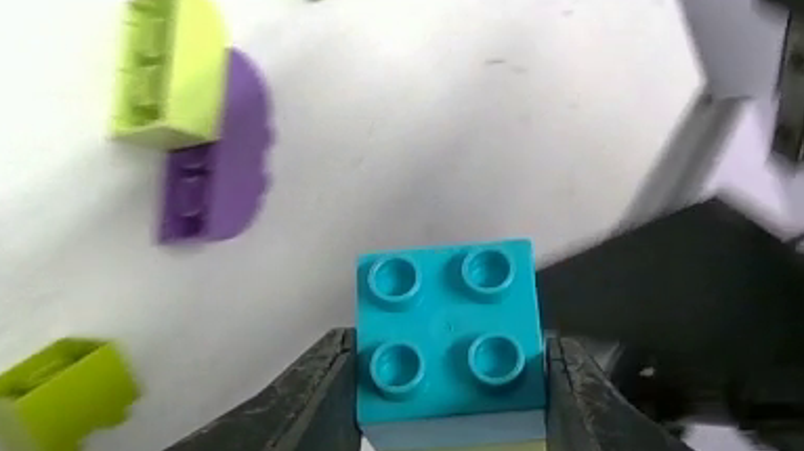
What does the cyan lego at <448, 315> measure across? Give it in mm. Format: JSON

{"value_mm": 30}

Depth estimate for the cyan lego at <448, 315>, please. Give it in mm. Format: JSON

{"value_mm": 139}

